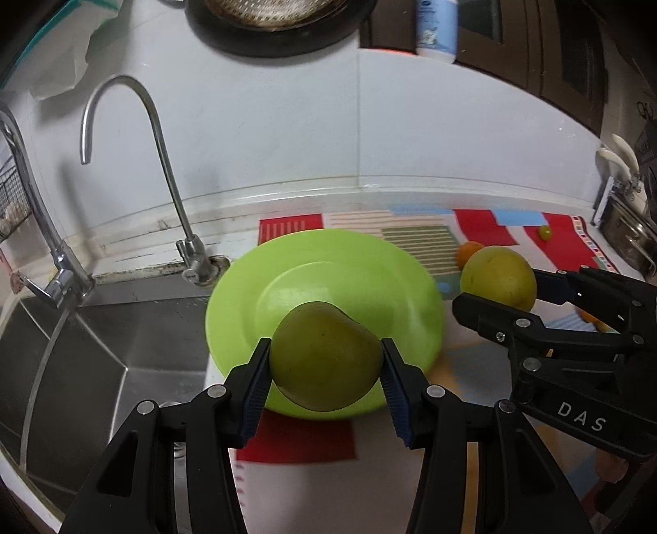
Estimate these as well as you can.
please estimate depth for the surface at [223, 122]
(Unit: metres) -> Maybe 0.259 metres.
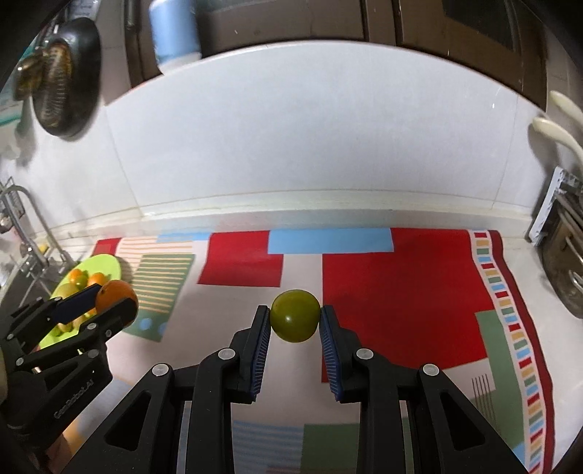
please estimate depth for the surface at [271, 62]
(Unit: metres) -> Maybe 0.172 metres.
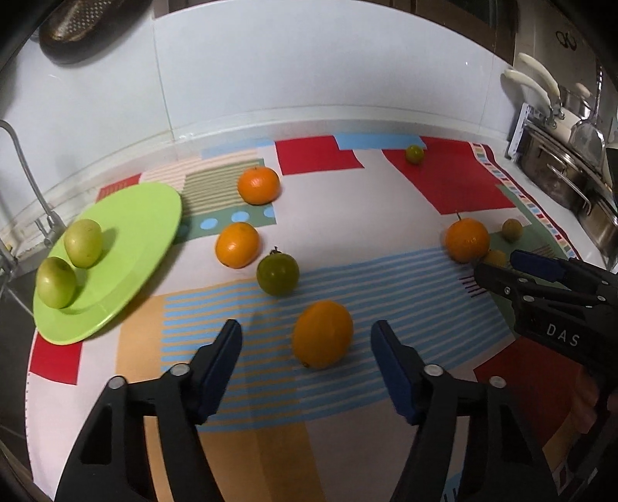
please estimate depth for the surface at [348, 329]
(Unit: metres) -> Maybe 0.119 metres.
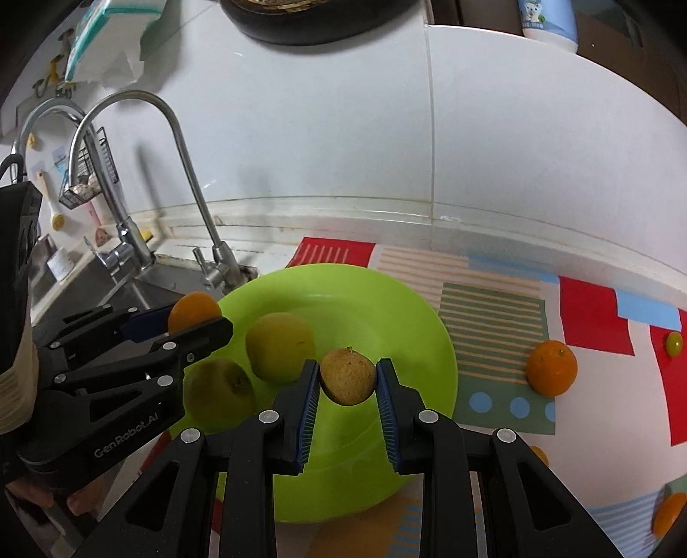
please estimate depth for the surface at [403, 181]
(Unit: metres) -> Maybe 0.247 metres.
